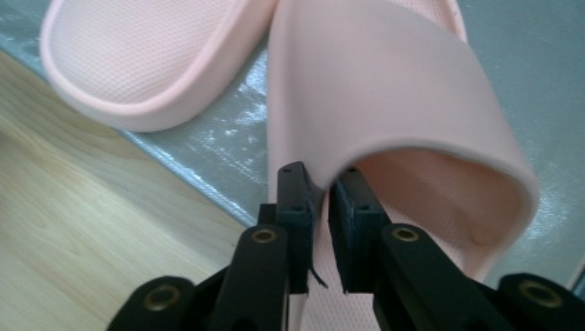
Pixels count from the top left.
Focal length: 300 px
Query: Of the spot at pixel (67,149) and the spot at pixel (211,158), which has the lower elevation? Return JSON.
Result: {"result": "spot at pixel (67,149)"}
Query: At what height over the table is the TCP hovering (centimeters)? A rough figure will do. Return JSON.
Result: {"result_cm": 23}
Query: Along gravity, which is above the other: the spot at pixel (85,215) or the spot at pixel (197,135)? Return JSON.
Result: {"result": "spot at pixel (197,135)"}
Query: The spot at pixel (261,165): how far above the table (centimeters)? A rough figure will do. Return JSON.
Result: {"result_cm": 19}
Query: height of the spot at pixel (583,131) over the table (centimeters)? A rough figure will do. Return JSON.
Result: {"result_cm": 18}
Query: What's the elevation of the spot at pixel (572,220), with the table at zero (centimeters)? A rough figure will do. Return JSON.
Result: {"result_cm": 18}
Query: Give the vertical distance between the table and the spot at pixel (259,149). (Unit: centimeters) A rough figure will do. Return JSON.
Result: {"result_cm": 19}
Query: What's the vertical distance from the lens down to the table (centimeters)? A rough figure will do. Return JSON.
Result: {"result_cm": 35}
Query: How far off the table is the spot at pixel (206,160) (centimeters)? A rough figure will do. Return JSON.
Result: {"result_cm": 19}
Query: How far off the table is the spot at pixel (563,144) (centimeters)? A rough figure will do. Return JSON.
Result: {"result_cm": 18}
